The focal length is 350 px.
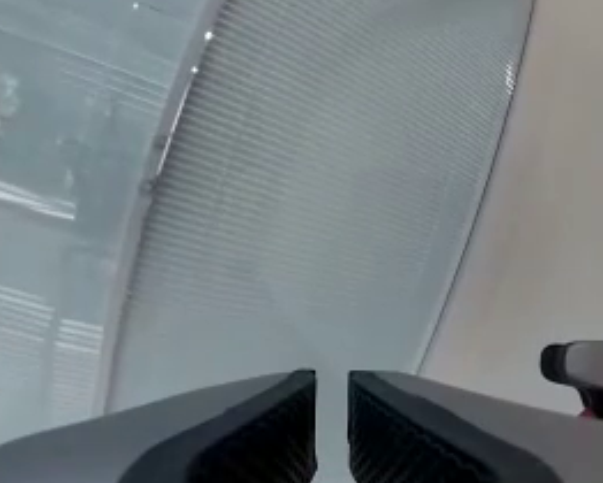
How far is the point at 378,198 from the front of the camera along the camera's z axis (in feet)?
3.443

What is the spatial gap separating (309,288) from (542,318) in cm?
89.9

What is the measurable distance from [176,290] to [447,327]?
101.6cm

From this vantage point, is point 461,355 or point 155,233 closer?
point 155,233

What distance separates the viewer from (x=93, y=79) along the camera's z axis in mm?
672

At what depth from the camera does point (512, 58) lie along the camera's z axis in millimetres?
1117

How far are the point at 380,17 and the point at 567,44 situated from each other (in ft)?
3.314

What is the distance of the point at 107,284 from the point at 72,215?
0.603 ft

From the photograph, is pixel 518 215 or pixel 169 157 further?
pixel 518 215

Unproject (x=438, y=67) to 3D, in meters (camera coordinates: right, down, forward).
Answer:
(0.449, -0.573, 1.005)

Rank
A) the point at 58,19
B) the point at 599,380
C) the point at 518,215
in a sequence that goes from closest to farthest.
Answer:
the point at 599,380
the point at 58,19
the point at 518,215

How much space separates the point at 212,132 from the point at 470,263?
104.3cm

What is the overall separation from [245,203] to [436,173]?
2.145 feet

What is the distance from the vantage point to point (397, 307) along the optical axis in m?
1.196

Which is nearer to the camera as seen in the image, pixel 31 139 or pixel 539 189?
pixel 31 139

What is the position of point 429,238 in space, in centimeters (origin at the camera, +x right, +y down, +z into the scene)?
(44.8, -0.7, 117.2)

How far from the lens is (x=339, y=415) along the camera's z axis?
48.27 inches

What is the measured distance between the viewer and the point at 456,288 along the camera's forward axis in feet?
4.168

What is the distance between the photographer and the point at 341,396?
3.967 feet

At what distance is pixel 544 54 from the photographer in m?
1.153

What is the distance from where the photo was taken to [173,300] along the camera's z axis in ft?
2.933

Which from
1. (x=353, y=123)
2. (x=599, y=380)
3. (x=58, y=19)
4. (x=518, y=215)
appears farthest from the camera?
(x=518, y=215)

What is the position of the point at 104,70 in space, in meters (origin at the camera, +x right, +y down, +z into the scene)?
(-0.448, -0.371, 0.674)
